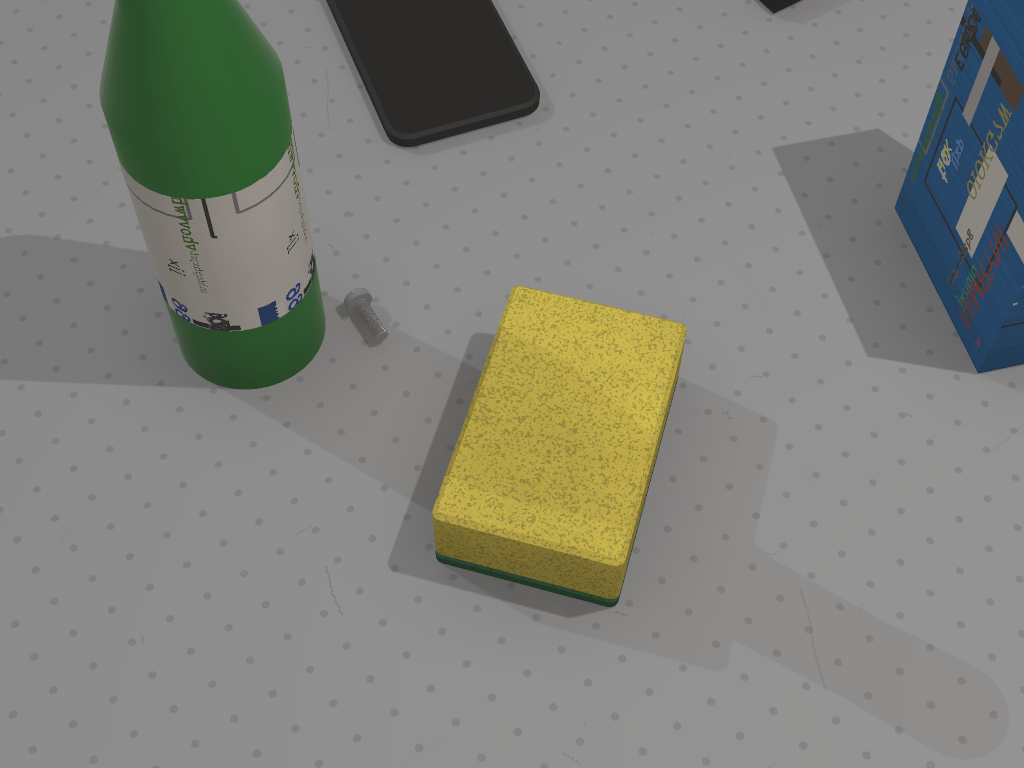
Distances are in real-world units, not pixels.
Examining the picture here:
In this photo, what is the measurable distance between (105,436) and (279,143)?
151 mm

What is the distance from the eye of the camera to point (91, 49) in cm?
67.3

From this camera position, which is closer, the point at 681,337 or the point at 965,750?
the point at 965,750

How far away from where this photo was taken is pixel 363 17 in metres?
0.68

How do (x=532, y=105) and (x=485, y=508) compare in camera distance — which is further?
(x=532, y=105)

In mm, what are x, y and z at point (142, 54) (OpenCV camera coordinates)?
(-112, -100, 436)

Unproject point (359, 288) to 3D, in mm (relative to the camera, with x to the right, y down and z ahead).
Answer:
(-62, -39, 584)

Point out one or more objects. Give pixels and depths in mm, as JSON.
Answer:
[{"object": "bolt", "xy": [365, 312], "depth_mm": 581}]

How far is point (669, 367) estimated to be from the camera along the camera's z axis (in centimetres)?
53.3

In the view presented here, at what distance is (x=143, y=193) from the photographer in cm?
48.0

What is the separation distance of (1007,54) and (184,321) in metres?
0.31

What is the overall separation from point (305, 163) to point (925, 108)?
283mm

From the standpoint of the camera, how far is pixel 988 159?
1.751 ft

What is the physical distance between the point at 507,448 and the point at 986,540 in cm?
18.4

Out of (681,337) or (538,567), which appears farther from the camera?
(681,337)

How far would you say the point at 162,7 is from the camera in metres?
0.42

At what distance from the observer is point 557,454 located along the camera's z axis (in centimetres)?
51.2

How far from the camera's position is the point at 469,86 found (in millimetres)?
651
